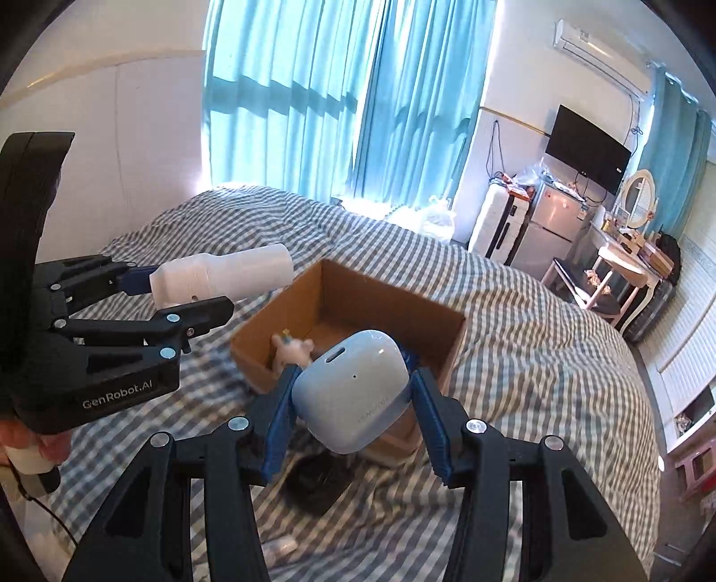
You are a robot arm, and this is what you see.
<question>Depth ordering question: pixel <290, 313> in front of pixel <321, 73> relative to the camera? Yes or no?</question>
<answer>yes</answer>
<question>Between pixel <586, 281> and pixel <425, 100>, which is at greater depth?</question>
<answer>pixel <425, 100></answer>
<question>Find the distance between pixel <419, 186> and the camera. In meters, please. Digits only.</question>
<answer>2.21</answer>
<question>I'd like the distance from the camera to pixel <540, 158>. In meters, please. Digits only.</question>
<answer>1.56</answer>
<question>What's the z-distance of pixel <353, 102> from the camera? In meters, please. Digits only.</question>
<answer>1.74</answer>
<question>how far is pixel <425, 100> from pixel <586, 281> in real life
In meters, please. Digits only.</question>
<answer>1.77</answer>
